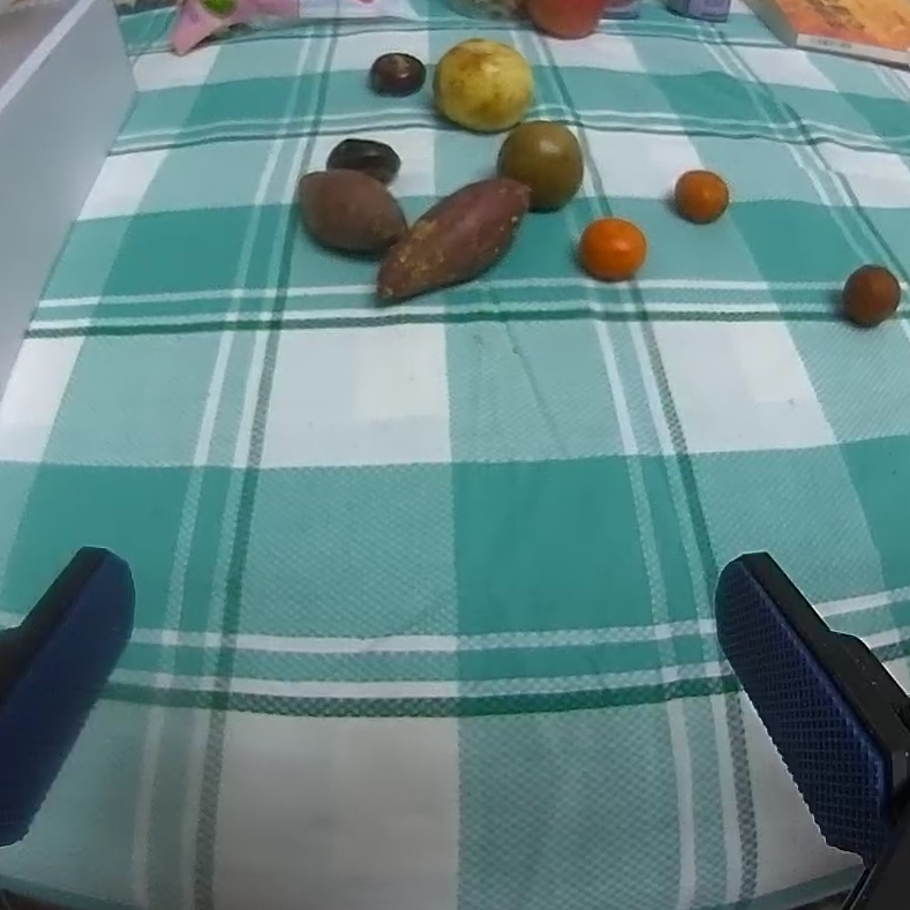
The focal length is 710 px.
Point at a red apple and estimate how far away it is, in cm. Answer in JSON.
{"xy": [565, 1], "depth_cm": 52.0}
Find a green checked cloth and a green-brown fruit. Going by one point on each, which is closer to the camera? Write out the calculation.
Green checked cloth: pixel (430, 468), depth ~ 27.4 cm
Green-brown fruit: pixel (542, 163), depth ~ 35.9 cm
Depths: 27.4 < 35.9
Closer to the camera: green checked cloth
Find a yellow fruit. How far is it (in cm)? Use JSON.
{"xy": [482, 85], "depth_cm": 41.0}
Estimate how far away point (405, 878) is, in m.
0.172
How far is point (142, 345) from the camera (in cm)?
32.4
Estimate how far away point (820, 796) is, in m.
0.067
